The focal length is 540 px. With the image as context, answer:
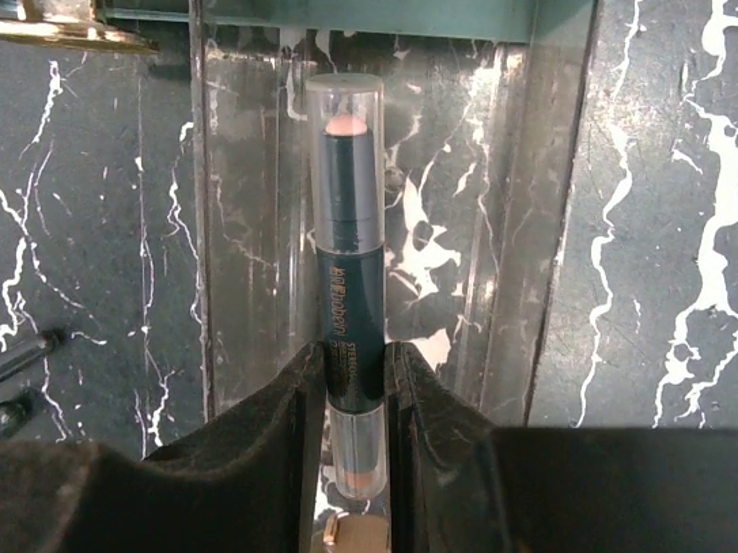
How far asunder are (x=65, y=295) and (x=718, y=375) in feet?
0.766

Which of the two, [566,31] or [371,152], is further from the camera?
[566,31]

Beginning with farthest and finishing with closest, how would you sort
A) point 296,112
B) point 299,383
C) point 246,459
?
point 296,112 > point 299,383 > point 246,459

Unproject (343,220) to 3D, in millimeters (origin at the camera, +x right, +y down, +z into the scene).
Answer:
(-6, -12, 119)

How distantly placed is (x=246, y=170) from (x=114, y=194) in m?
0.047

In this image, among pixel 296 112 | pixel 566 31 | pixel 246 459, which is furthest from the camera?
pixel 296 112

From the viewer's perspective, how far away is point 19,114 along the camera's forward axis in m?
0.179

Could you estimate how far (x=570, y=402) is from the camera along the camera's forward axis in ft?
0.618

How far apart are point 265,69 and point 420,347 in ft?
0.342

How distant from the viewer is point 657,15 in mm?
156

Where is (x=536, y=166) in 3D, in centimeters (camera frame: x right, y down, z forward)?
(5.3, -3.5, 16.9)

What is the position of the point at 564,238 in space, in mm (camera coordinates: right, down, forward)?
(64, -12, 173)

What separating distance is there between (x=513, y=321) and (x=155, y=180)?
0.130 m

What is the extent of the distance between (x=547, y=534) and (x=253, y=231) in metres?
0.164

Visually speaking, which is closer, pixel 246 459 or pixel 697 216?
pixel 246 459

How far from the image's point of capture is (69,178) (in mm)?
183

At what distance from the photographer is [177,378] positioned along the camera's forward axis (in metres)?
0.199

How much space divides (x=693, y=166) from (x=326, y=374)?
13.1 centimetres

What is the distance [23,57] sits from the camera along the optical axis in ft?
0.572

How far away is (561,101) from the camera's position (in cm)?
16.4

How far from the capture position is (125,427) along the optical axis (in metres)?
0.206

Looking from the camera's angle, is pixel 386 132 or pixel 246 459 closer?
pixel 246 459

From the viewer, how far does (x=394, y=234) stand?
0.178 m
